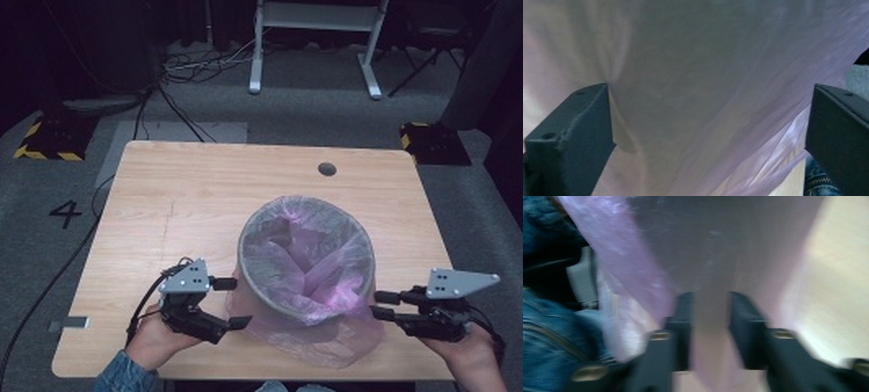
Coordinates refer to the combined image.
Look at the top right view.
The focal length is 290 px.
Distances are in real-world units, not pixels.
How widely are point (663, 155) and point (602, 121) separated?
6.7 cm

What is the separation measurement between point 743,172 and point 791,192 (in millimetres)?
54

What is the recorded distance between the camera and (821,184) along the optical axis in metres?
0.28

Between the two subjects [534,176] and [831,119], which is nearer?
[534,176]

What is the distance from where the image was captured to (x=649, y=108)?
0.450ft

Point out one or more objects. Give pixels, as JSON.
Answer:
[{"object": "bag", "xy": [704, 73]}]

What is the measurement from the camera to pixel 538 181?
2.69 inches

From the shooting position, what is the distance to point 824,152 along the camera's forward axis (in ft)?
0.31

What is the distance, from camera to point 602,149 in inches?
3.90

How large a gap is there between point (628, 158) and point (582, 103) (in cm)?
7.7

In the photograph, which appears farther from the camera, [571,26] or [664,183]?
[664,183]

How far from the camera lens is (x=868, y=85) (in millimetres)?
1508

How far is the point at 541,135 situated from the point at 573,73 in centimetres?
6.4

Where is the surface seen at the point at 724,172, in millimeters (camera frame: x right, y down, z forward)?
(18, 47, 185)

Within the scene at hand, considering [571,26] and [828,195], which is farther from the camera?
[828,195]

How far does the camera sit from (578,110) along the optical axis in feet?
0.28

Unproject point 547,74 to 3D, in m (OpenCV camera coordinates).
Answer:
(-0.072, -0.011, 0.138)

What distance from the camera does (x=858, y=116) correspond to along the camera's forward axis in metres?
0.08
